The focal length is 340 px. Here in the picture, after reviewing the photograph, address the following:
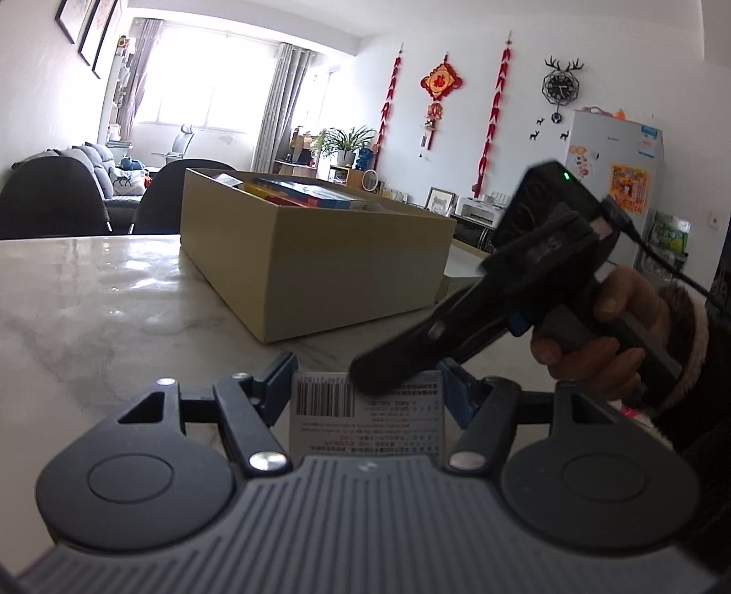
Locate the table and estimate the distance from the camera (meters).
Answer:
(114,297), 0.266 meters

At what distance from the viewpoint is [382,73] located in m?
3.304

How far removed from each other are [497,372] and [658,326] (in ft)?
0.526

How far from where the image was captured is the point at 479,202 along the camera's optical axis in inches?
87.18

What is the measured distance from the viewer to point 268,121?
4.296 meters

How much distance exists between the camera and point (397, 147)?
3.228m

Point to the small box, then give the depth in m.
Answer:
(370, 414), 0.132 m

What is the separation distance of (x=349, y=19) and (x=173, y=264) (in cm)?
401.8

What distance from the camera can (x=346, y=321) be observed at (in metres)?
0.322

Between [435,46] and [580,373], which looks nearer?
[580,373]

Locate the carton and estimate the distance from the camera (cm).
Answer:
(320, 274), 27.8 cm

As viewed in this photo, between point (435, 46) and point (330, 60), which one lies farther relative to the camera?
point (330, 60)

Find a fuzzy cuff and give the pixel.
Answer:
[685,347]

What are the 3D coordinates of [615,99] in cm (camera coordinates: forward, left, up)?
(155.3, -163.0, 121.7)

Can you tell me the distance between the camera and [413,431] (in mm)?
130

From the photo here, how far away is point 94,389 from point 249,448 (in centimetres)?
18.0

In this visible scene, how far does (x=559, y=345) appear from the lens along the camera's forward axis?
19.2cm

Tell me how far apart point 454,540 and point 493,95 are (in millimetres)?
2968

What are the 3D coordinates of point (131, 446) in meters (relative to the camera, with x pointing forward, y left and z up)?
(0.057, 0.054, -0.037)

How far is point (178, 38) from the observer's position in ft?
10.045

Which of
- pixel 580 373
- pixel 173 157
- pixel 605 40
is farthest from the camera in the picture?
pixel 173 157
